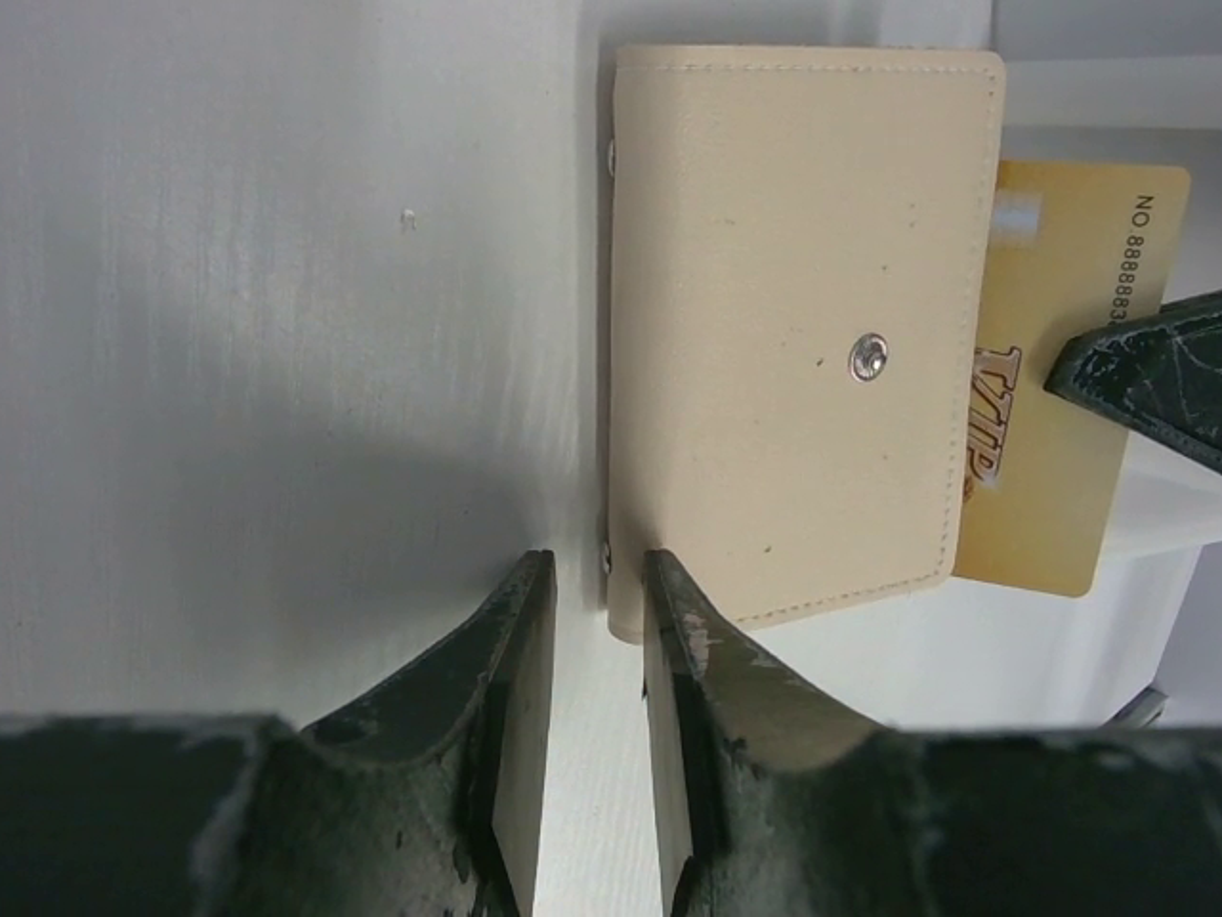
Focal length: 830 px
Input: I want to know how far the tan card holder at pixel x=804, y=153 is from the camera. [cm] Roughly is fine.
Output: ~14 cm
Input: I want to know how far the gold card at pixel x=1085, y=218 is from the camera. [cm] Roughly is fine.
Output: ~15 cm
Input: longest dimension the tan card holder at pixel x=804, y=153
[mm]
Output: ~105 mm
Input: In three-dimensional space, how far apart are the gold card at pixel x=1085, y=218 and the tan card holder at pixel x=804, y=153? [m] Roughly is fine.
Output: ~0.06 m
